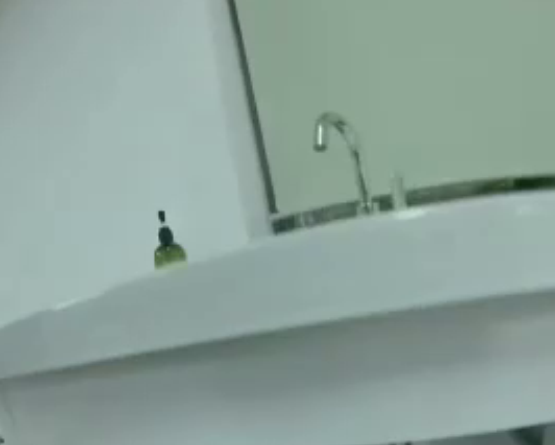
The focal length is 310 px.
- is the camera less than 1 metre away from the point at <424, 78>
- yes
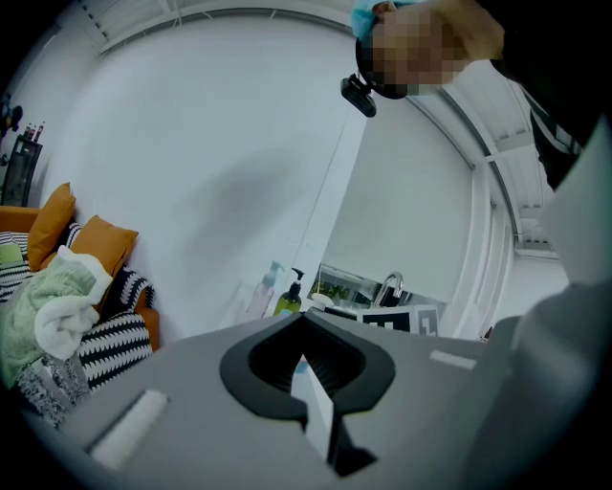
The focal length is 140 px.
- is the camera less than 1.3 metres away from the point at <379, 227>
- yes
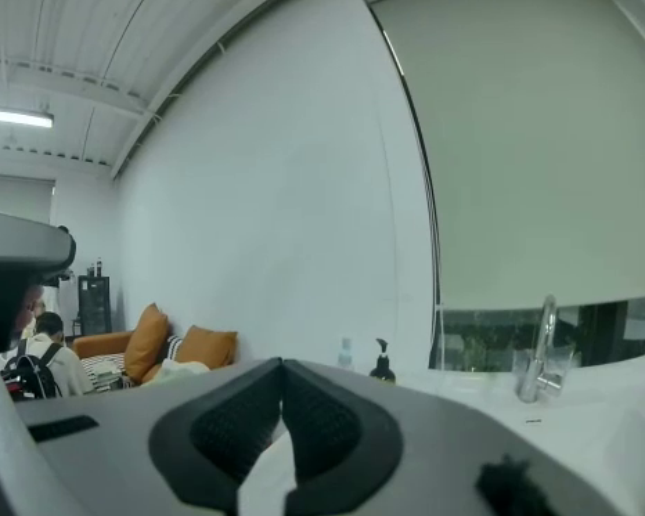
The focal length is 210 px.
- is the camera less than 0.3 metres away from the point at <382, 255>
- no
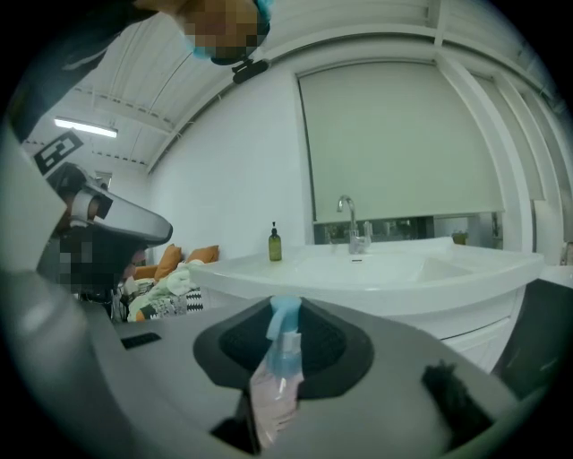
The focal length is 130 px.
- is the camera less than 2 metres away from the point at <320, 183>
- yes
